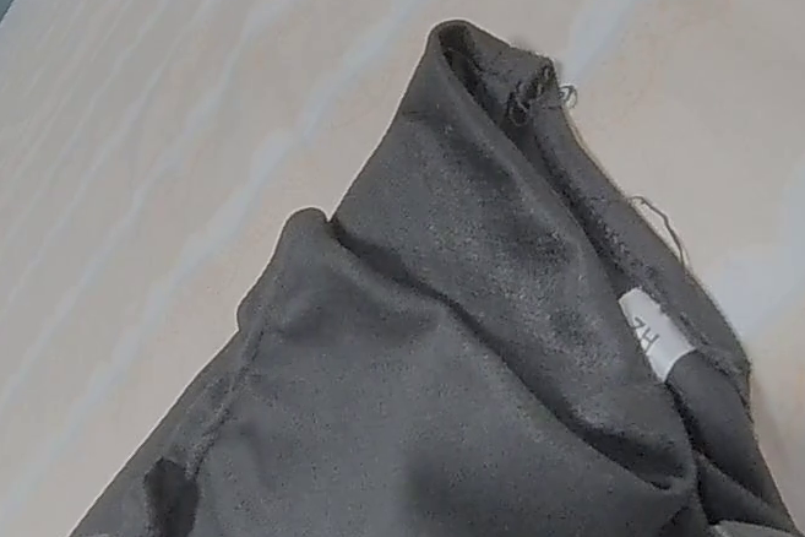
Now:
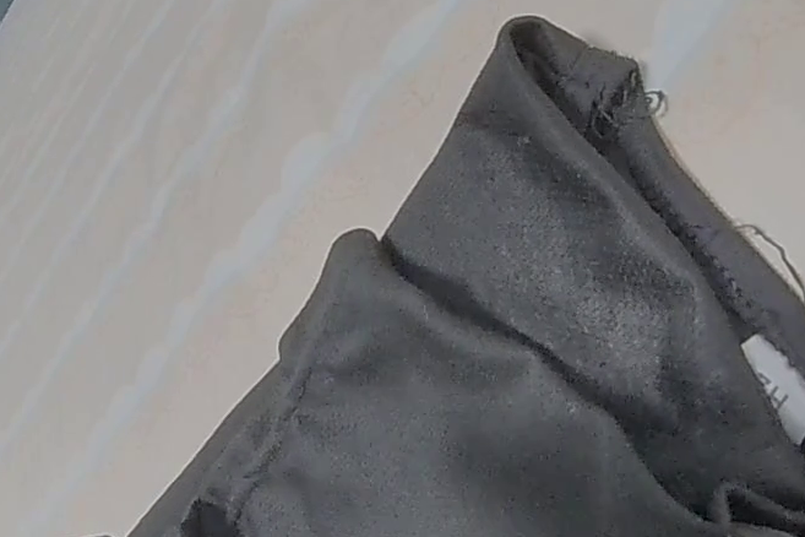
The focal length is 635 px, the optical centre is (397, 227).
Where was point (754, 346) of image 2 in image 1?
[631, 297]
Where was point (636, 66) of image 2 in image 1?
[551, 64]
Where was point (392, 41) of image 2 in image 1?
[351, 47]
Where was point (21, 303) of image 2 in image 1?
[6, 295]
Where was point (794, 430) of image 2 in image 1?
[659, 366]
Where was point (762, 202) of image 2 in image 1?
[650, 177]
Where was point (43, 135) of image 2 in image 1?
[33, 137]
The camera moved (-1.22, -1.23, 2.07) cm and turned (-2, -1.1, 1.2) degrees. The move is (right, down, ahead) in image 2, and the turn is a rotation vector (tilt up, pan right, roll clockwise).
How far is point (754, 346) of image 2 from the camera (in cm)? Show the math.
In image 1: (631, 297)
Lens distortion: too large to triangulate
Depth: about 10.3 cm
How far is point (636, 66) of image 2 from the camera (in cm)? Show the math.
In image 1: (551, 64)
Lens distortion: too large to triangulate
Depth: about 13.4 cm
